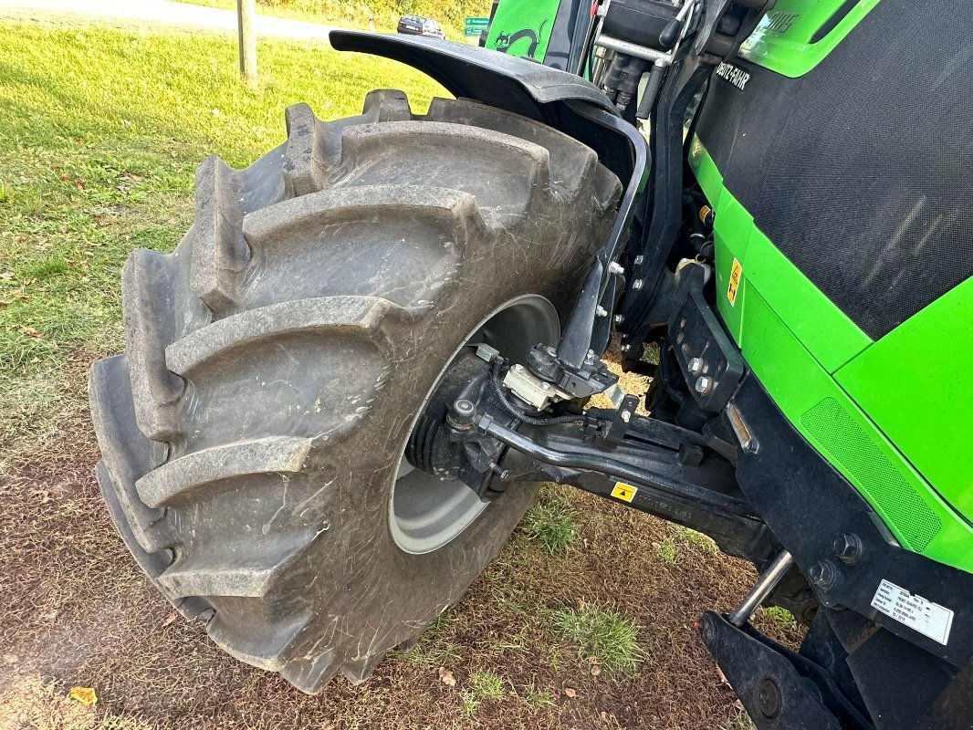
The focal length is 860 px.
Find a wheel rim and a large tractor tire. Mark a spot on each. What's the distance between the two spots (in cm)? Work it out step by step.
Wheel rim: pixel (456, 500), depth ≈ 239.6 cm
Large tractor tire: pixel (334, 373), depth ≈ 158.9 cm
Difference across the image ≈ 41.5 cm
Depth difference = 239.6 - 158.9 = 80.7 cm
Distance = √(difference across the image² + depth difference²) = √(41.5² + 80.7²) = 90.7 cm
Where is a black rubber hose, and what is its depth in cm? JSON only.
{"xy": [521, 414], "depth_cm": 202.4}
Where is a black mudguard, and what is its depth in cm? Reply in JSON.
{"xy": [555, 112], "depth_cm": 213.5}
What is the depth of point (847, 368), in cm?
155.5
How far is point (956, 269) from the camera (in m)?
1.378
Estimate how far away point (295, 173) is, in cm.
176.4
